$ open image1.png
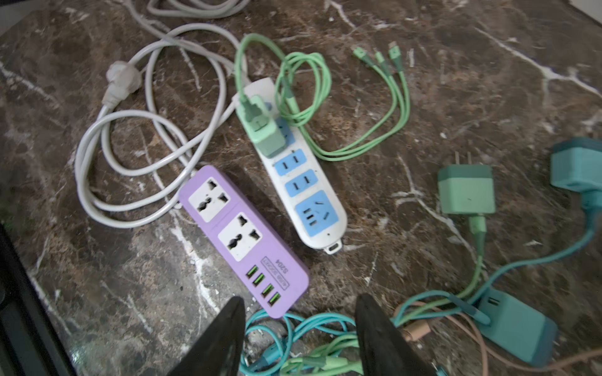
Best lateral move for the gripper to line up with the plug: right.
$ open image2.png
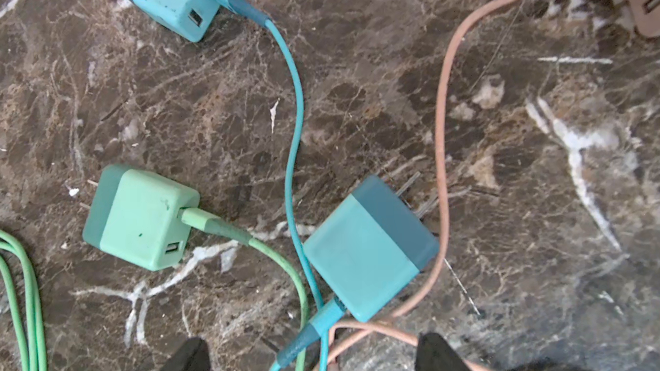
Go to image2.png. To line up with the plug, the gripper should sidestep left.
